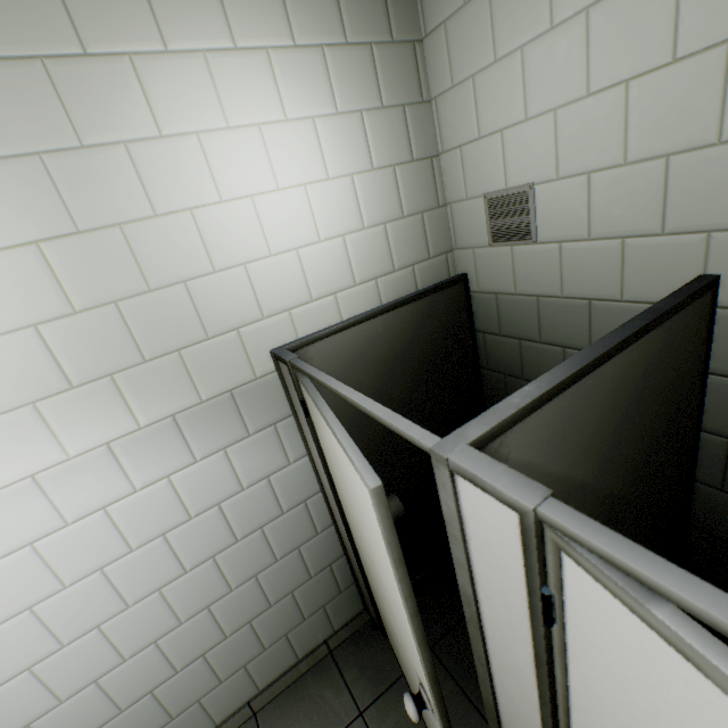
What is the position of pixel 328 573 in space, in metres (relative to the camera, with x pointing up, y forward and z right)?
(-1.25, 2.17, -0.21)

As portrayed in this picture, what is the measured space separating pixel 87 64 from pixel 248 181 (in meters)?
0.58

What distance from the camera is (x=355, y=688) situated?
208 centimetres

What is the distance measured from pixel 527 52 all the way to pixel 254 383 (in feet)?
5.72

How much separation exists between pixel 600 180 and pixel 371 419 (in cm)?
143

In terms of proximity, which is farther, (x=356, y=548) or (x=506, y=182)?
(x=356, y=548)

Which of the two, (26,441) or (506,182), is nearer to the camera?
(26,441)

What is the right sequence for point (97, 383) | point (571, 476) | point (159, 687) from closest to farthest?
point (571, 476) < point (97, 383) < point (159, 687)

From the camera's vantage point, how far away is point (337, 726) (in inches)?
76.6

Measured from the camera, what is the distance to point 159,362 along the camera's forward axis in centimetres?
148

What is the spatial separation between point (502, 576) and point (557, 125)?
158 centimetres

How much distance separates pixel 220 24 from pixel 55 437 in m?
1.64

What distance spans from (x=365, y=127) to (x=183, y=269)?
3.47 feet

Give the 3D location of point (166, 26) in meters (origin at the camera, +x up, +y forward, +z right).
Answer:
(1.17, 1.27, -0.69)

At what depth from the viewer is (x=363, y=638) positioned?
231cm

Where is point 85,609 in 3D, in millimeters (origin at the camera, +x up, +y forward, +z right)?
(-1032, 1532, -1171)

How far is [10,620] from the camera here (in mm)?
1404

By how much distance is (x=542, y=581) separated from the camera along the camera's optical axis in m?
0.61

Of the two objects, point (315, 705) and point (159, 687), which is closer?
point (159, 687)

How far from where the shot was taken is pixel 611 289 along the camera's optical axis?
1.48 m

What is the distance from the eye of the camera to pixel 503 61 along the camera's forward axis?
58.4 inches

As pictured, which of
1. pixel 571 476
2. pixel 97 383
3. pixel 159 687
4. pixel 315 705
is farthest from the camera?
pixel 315 705

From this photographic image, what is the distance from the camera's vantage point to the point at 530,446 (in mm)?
838
